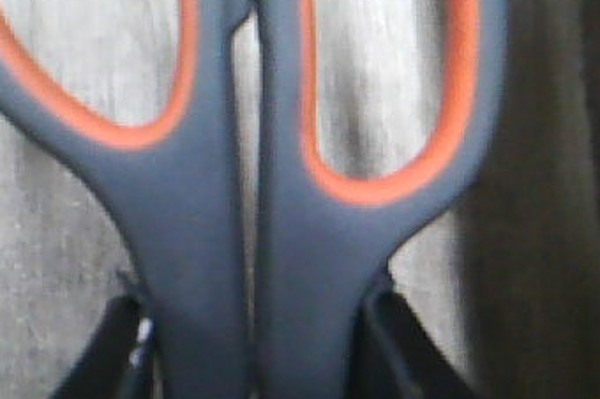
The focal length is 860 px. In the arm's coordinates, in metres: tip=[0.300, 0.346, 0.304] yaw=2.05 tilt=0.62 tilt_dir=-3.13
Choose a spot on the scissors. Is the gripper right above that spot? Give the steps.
Scissors: at (253, 385)
Going straight down, the gripper lands at: (251, 359)
Offset right in the picture ≈ -0.005 m
Offset up in the picture ≈ -0.002 m
Picture right, in the arm's axes = (cos(yaw), sin(yaw)) = (cos(2.05), sin(2.05)) = (-0.461, 0.887)
Picture up, in the arm's axes = (-sin(yaw), cos(yaw)) = (-0.887, -0.461)
Move = offset right × picture right + offset up × picture up = -0.005 × (-0.461, 0.887) + (-0.002) × (-0.887, -0.461) = (0.004, -0.004) m
Goal = tip + move = (0.300, 0.346) + (0.004, -0.004) = (0.304, 0.342) m
Length of the move = √(0.004² + (-0.004)²) = 0.006 m
Lined up (within 0.02 m)? 0.006 < 0.02, so yes
